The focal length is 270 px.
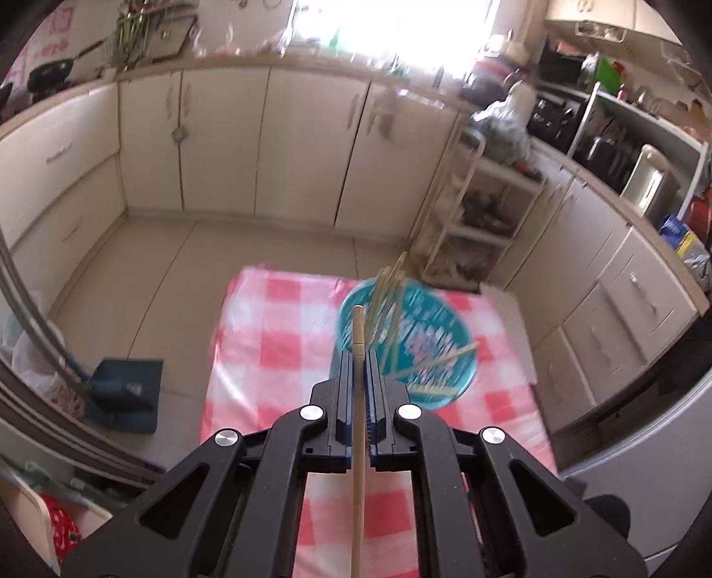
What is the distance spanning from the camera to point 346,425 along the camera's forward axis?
7.6 centimetres

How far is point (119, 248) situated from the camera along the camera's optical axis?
0.93 metres

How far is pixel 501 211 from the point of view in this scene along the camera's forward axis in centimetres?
108.4

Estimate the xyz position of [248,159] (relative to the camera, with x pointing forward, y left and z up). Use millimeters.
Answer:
(987, 438, 536)

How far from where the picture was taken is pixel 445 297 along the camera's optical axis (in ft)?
1.71

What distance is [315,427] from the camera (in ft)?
0.24

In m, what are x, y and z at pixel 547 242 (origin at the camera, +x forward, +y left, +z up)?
(0.878, -0.763, 0.181)

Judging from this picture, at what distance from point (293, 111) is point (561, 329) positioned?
1.28 metres

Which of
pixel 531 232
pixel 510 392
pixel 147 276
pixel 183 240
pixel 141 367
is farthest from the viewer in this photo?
pixel 183 240

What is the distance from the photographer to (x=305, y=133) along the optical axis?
94.0cm

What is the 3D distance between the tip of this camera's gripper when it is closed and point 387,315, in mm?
154

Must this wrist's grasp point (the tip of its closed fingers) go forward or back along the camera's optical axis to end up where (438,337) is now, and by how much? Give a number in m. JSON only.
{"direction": "forward", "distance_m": 0.153}

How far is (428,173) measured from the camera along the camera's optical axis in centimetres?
108.9

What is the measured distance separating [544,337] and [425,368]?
881 mm

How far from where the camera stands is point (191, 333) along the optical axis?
790 millimetres

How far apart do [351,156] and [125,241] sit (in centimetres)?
113.4

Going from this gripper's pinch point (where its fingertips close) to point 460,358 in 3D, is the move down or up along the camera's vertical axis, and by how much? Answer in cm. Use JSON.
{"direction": "down", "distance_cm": 3.1}

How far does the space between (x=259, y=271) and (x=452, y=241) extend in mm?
951

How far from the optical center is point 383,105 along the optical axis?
82.1 cm

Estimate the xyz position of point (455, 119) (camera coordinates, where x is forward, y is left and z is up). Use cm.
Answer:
(91.3, -41.6, 69.4)

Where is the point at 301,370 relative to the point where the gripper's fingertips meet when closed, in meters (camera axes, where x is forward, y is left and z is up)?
(0.218, 0.069, -0.074)

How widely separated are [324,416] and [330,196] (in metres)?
1.17

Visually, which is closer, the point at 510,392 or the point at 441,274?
the point at 510,392

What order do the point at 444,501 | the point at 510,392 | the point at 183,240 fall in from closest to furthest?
the point at 444,501 → the point at 510,392 → the point at 183,240

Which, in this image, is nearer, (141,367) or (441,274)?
(141,367)

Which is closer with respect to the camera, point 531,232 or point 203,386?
point 203,386

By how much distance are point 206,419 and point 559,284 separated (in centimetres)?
109.8
